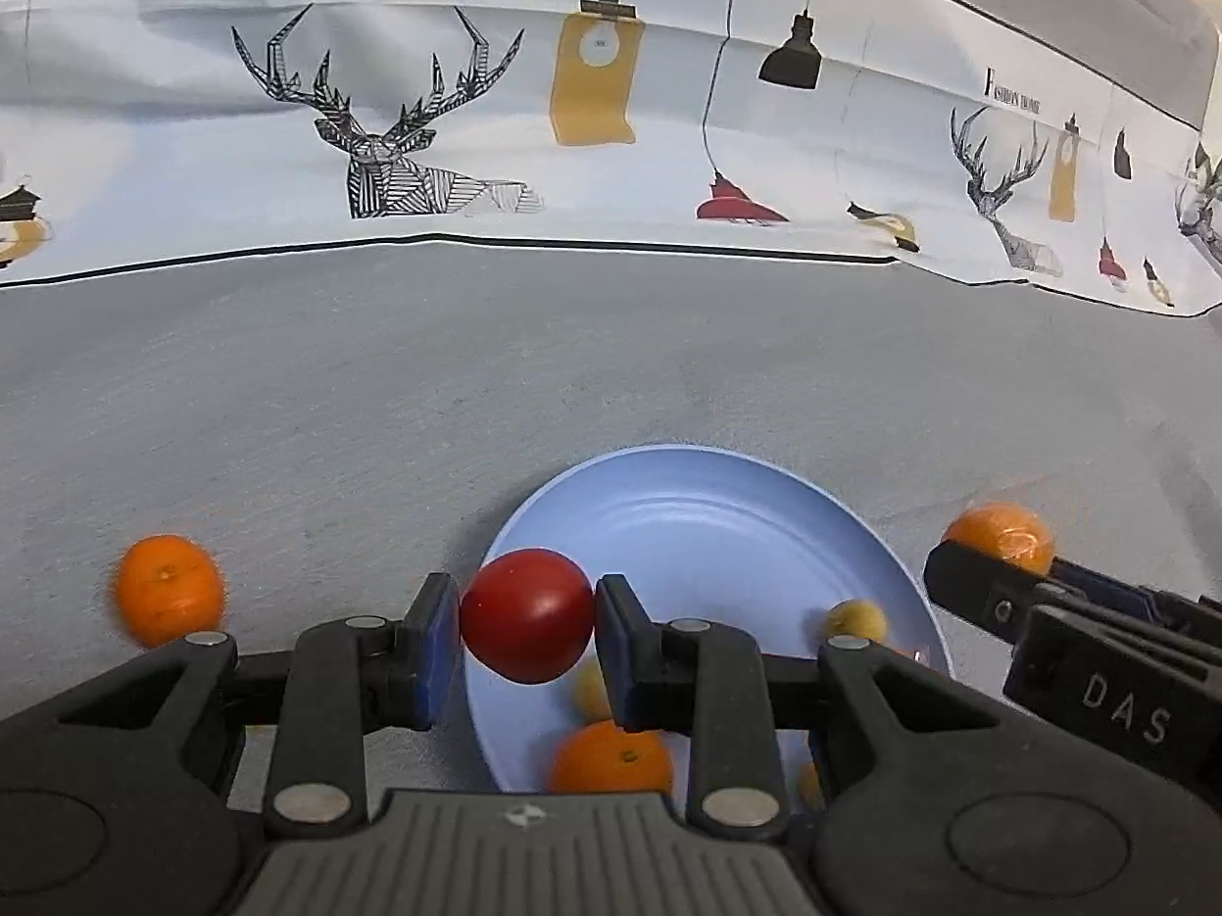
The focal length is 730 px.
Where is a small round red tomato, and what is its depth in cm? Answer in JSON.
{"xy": [527, 615], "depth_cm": 14.2}
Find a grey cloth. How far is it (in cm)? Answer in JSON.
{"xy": [342, 420], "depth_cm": 29.6}
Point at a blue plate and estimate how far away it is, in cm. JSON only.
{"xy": [723, 536], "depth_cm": 29.8}
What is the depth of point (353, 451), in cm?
28.8
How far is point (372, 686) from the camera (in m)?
0.097
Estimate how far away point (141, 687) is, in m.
0.078
